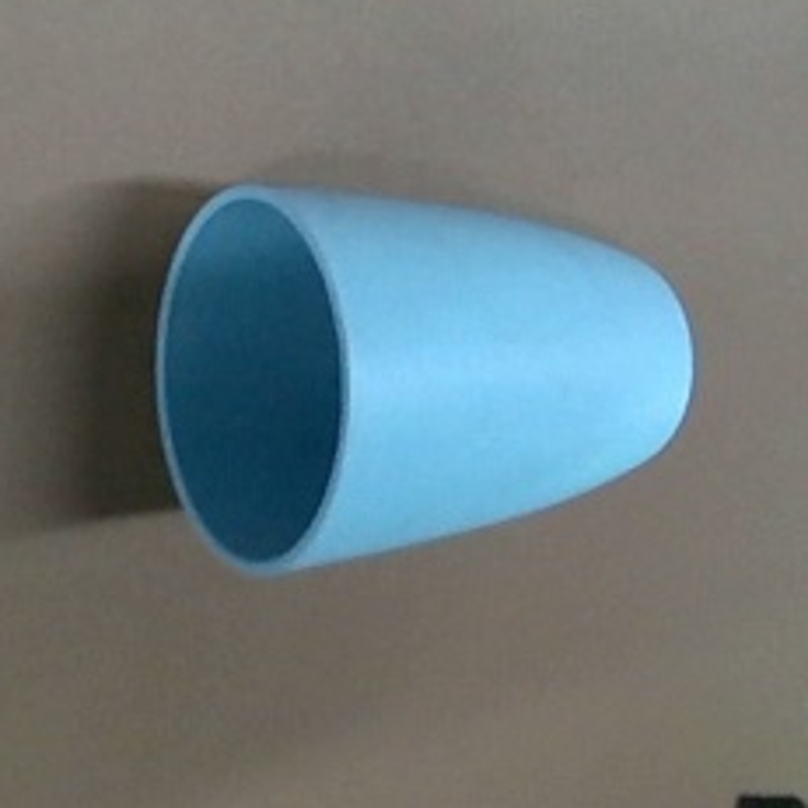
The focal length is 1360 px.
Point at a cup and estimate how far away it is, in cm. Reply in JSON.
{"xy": [390, 376], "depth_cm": 21.8}
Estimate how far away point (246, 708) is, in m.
0.335
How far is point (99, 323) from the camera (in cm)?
27.8
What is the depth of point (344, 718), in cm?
35.3
